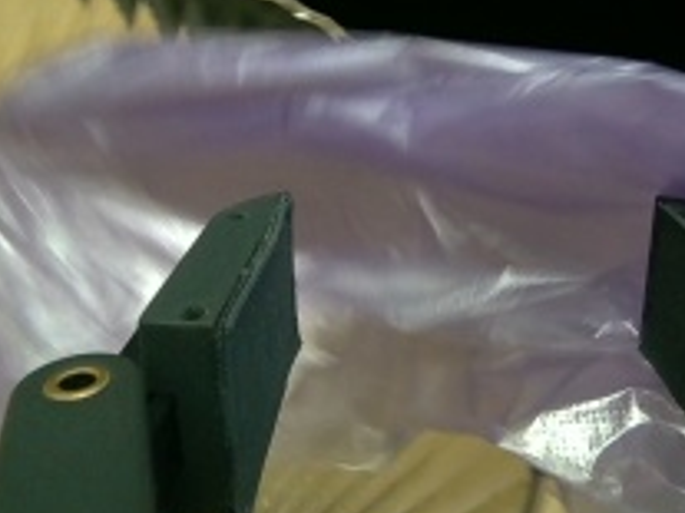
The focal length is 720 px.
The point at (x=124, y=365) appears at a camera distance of 72 mm.
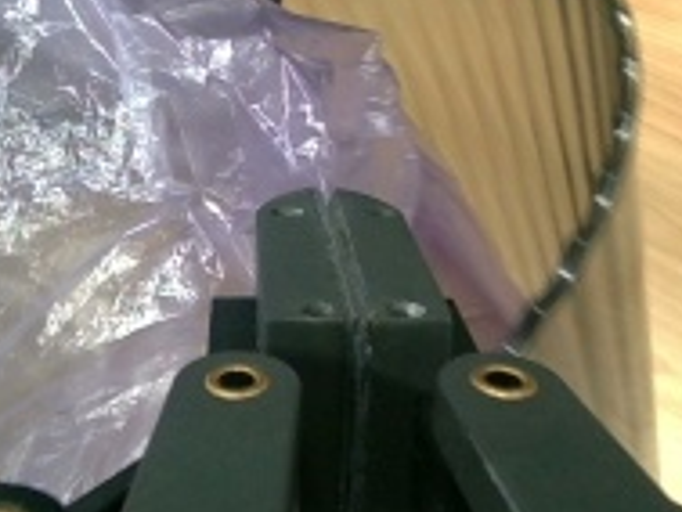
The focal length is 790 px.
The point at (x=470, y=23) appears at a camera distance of 217 mm.
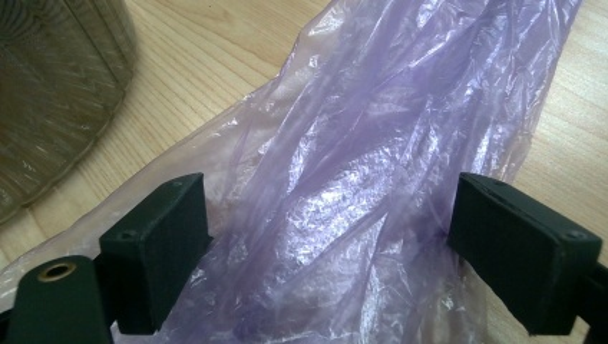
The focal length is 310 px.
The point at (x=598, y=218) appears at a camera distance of 104 mm.
